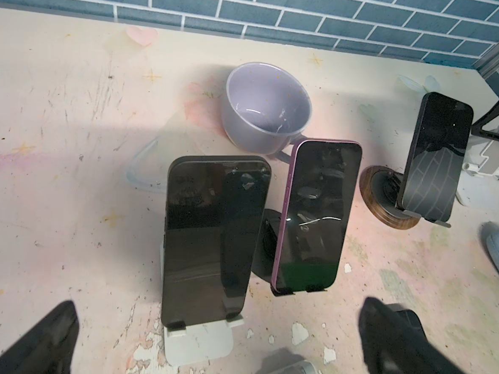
From the viewpoint of someone looking back toward the camera, is the purple-edged phone at 317,216 left of the black phone at 212,243? yes
If I'm facing the camera, should I look to my right or left of the purple-edged phone at 317,216 to find the black phone at 212,243? right
